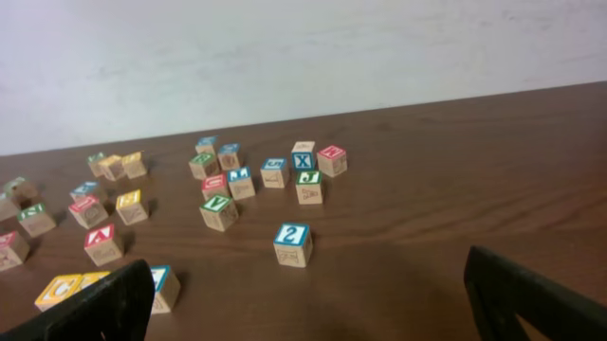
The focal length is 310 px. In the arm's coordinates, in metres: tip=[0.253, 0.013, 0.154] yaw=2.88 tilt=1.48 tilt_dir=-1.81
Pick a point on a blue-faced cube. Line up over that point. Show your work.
Blue-faced cube: pixel (239, 175)
Going straight down, the gripper lands: below the image
Offset right in the image ≈ -0.103 m
Offset up in the image ≈ 0.285 m
Image right, in the arm's axes = (cos(yaw), sin(yaw)) = (cos(2.88), sin(2.88)) = (-0.966, 0.259)
Image up, in the arm's axes = (-sin(yaw), cos(yaw)) = (-0.259, -0.966)
Move = offset right * image right + offset up * image up = -0.103 * (-0.966, 0.259) + 0.285 * (-0.259, -0.966) = (0.026, -0.302) m
Goal = tip + move = (0.253, 0.013) + (0.026, -0.302) = (0.279, -0.289) m
Length of the move = sqrt(0.026^2 + (-0.302)^2) = 0.303 m
Lined up to begin with (within 0.02 m)? 0.303 >= 0.02, so no
